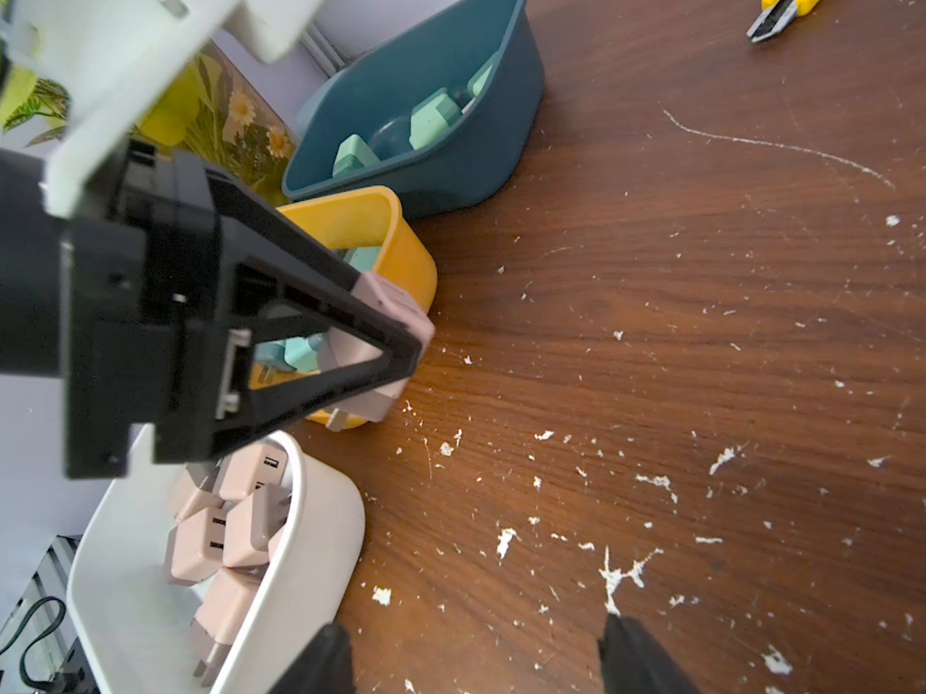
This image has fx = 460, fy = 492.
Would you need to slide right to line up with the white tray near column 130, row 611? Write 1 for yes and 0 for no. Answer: 0
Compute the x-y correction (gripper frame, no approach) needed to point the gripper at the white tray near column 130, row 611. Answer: 25 centimetres left and 20 centimetres down
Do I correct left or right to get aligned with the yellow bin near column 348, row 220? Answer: left
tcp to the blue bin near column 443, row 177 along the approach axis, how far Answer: 30 centimetres
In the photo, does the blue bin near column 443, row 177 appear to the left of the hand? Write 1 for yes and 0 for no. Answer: 1
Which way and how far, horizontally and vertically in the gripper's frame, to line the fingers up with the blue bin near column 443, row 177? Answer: 2 centimetres left and 7 centimetres up
